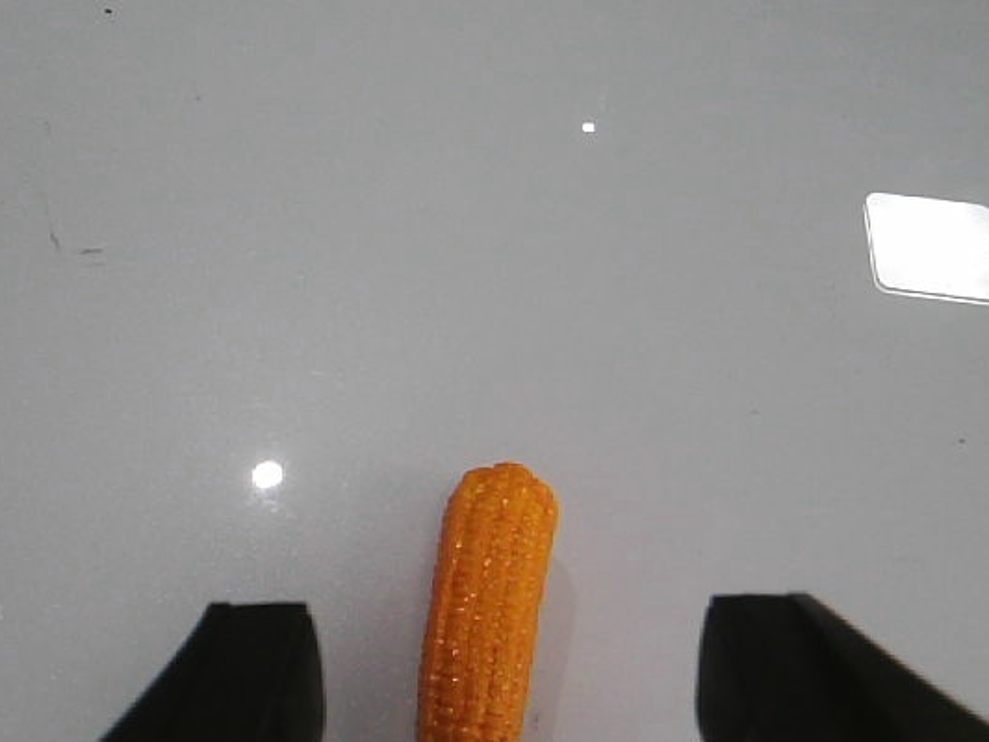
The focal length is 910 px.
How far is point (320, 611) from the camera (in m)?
0.38
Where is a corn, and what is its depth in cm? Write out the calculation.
Position in the image: (485, 637)
Edge pixels: (426, 635), (534, 653)
Size in the image = sqrt((534 - 426)^2 + (653 - 635)^2) = 109 px
Physical size ≈ 4.1 cm
Depth = focal length * physical size / size in the image = 910 * 4.1 / 109 = 34.2 cm
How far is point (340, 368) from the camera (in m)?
0.45
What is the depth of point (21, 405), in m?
0.43
